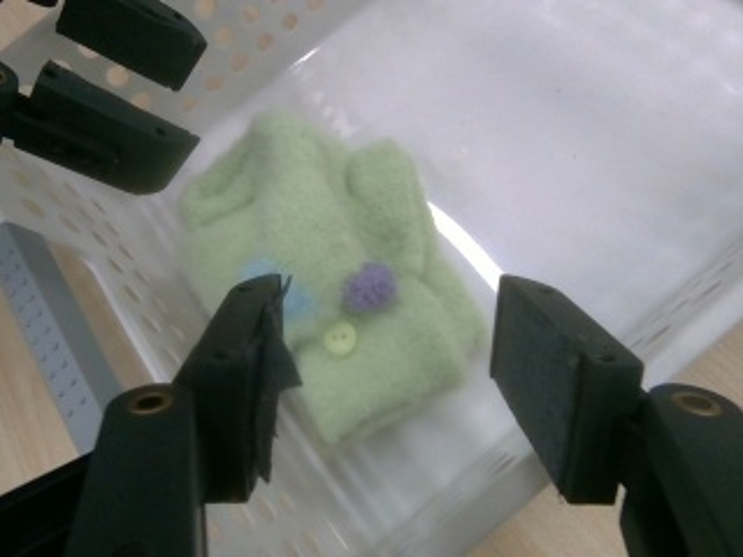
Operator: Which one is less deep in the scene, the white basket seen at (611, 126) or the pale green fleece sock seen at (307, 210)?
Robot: The pale green fleece sock is nearer.
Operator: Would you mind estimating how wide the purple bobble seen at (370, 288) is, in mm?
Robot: My estimate is 16mm.
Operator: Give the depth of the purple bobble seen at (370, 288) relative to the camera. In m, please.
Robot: The depth is 0.153m.
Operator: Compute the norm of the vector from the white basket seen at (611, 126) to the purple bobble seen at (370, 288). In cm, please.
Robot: The distance is about 12.8cm.
